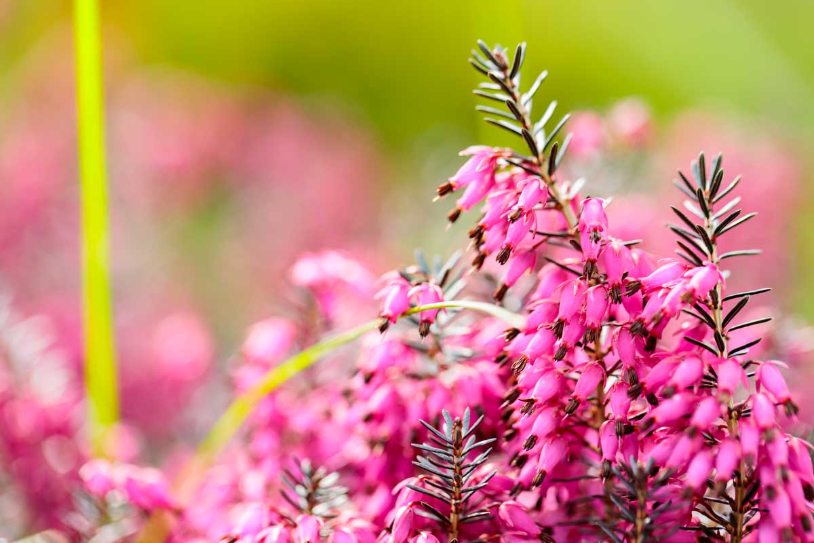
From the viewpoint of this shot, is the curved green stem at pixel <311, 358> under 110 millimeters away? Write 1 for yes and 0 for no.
0

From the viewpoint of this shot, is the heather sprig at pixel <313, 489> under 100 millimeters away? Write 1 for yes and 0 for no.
0

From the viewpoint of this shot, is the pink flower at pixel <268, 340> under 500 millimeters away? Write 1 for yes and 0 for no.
1

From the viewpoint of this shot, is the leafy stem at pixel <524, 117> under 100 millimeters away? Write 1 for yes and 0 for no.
0

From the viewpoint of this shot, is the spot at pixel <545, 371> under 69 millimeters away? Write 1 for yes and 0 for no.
0

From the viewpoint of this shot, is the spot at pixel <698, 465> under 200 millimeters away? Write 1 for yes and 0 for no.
1

